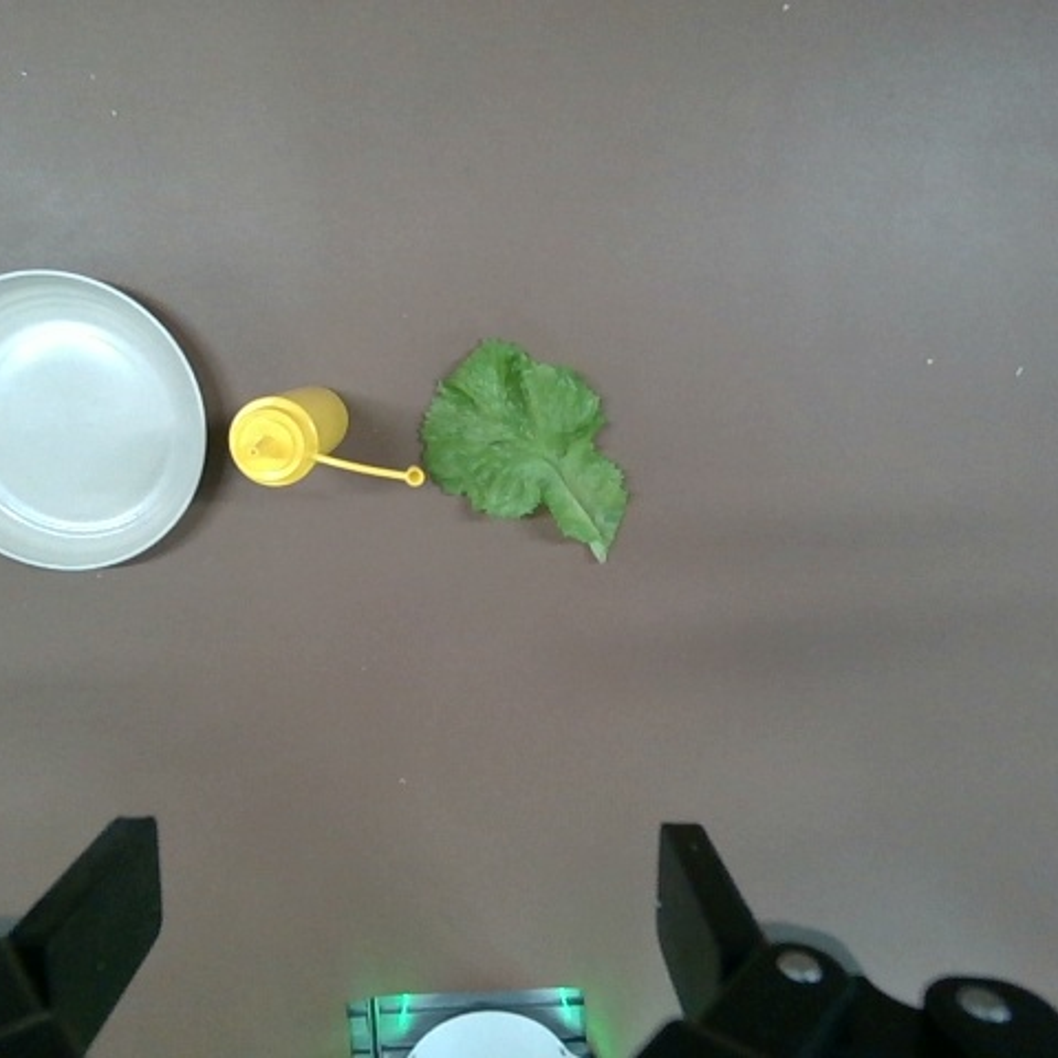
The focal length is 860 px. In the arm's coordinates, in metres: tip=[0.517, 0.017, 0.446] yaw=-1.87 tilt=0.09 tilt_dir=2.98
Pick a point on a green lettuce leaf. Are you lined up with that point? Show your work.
Green lettuce leaf: pixel (514, 424)
Where the gripper would land: (443, 489)
Gap right in the picture ≈ 0.049 m
Gap up in the picture ≈ 0.045 m
Picture right, in the arm's axes = (cos(yaw), sin(yaw)) = (cos(-1.87), sin(-1.87)) = (-0.295, -0.956)
Picture up, in the arm's axes = (-sin(yaw), cos(yaw)) = (0.956, -0.295)
Move = gap right × picture right + gap up × picture up = 0.049 × (-0.295, -0.956) + 0.045 × (0.956, -0.295) = (0.029, -0.060) m
Target = tip + move = (0.517, 0.017) + (0.029, -0.060) = (0.546, -0.043) m
Distance to move = √(0.029² + (-0.060)²) = 0.067 m
Lined up (within 0.02 m)? 0.067 ≥ 0.02, so no
